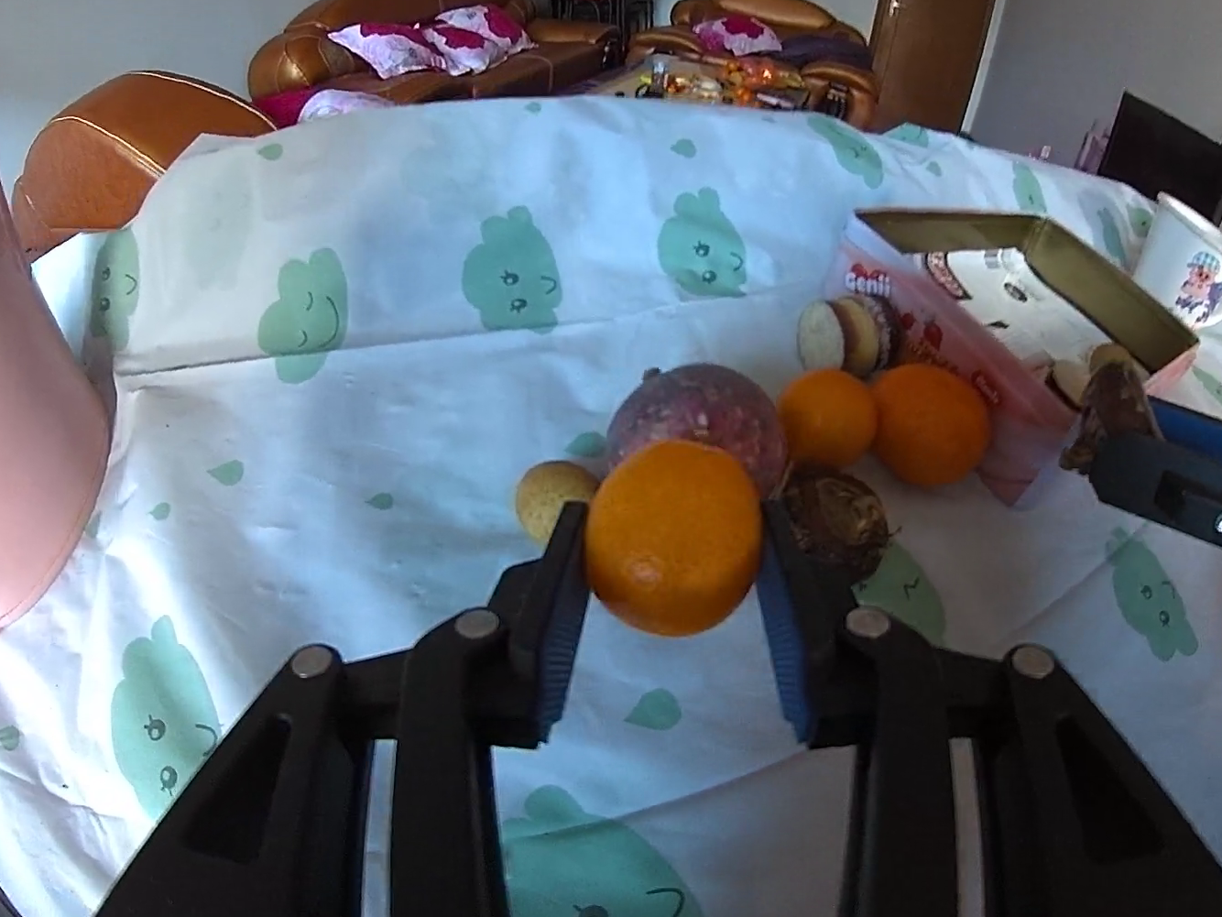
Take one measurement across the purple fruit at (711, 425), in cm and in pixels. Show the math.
Actual size ≈ 4.6 cm
Edge pixels: (616, 410), (784, 437)
Size in the image = √((784 - 616)² + (437 - 410)²) = 170 px
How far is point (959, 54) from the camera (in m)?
3.400
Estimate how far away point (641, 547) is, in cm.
9.6
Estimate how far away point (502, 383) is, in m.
0.203
